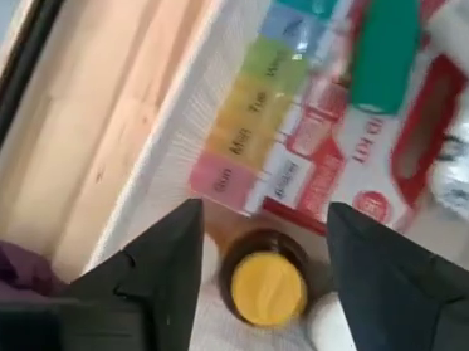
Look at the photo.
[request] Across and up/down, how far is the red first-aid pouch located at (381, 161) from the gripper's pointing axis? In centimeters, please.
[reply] To center the red first-aid pouch located at (381, 161) on the tool axis, the gripper moves 10.8 centimeters to the right and 6.4 centimeters down.
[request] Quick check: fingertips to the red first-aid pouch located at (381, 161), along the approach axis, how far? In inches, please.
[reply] I'd say 8.3 inches.
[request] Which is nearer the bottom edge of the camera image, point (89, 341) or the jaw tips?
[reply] Point (89, 341) is nearer the bottom of the camera image than the jaw tips.
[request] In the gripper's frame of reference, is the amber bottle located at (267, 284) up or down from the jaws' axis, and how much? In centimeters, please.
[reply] In the tool frame, the vertical correction needed to align with the amber bottle located at (267, 284) is 12.2 centimeters down.
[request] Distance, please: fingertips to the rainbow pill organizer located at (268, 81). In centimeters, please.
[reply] It's 21.5 centimeters.
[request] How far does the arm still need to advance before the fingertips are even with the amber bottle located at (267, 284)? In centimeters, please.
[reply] 13.0 centimeters ahead.
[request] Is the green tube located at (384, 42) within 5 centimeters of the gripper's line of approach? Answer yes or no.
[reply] no
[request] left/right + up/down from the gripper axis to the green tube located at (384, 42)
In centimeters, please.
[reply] Aligning the claw with the green tube located at (384, 42) in the gripper frame takes 10.5 centimeters to the right and 2.8 centimeters up.
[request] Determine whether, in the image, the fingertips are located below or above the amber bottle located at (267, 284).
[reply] The fingertips appear above the amber bottle located at (267, 284) in the image.
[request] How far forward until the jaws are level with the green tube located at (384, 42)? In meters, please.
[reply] The green tube located at (384, 42) is 0.228 meters ahead.
